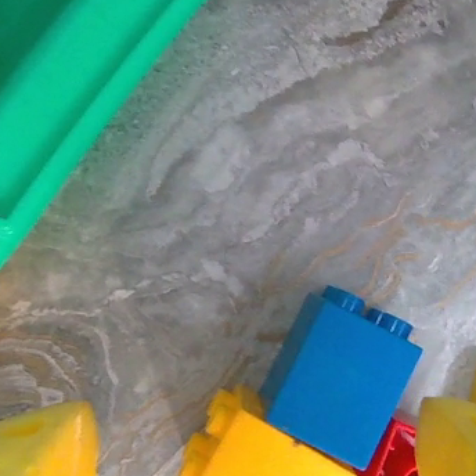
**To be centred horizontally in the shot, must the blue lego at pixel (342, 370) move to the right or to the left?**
Left.

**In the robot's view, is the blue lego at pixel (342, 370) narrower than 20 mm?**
Nope.

